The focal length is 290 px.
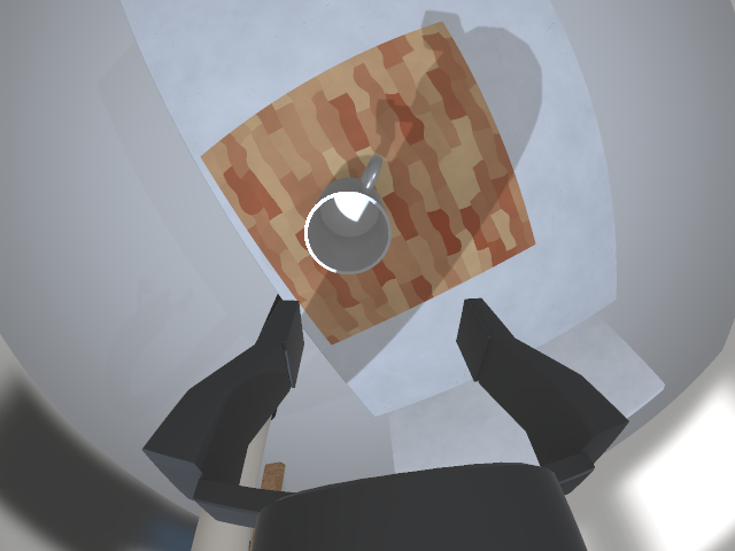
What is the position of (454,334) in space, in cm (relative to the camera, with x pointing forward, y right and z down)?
(46.5, 14.3, 9.8)

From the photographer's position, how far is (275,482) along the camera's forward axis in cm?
181.9

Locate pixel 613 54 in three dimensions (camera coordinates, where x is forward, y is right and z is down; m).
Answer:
(0.814, 1.262, -1.133)

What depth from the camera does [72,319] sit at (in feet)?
4.47

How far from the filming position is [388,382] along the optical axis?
0.51 m

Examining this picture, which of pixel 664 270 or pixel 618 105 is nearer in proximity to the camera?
pixel 618 105

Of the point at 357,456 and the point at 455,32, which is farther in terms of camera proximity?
the point at 357,456

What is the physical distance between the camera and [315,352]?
4.866 feet

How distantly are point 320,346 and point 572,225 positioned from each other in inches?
17.88

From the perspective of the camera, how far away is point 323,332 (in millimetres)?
450

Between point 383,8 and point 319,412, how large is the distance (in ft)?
6.24

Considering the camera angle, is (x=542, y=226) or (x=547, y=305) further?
(x=547, y=305)

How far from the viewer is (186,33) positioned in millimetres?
246

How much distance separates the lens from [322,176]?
0.35 m

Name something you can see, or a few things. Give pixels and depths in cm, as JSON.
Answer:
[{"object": "mug", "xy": [349, 224], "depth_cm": 37.4}]

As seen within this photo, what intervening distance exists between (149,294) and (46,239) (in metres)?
1.01

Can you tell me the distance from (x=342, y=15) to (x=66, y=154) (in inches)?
70.66

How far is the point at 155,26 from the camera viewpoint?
0.23 meters
